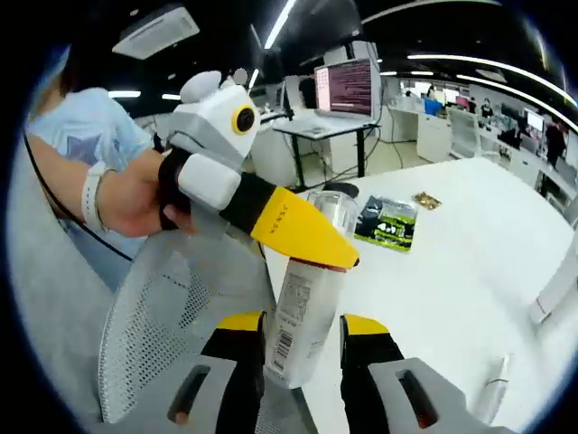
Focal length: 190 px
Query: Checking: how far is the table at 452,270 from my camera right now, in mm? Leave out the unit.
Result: 230
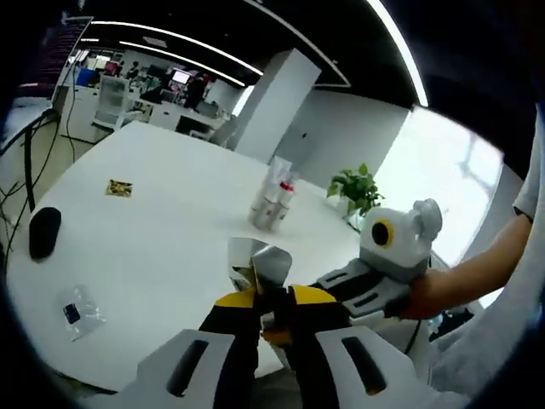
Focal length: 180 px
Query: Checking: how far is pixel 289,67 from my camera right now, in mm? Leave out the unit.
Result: 2398
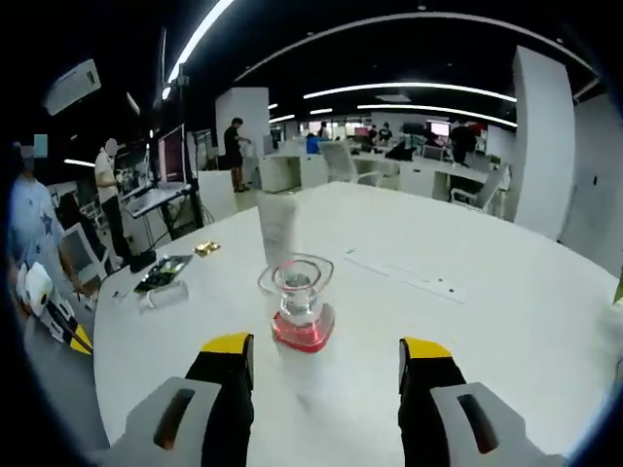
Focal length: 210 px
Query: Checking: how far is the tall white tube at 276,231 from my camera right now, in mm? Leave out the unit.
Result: 182
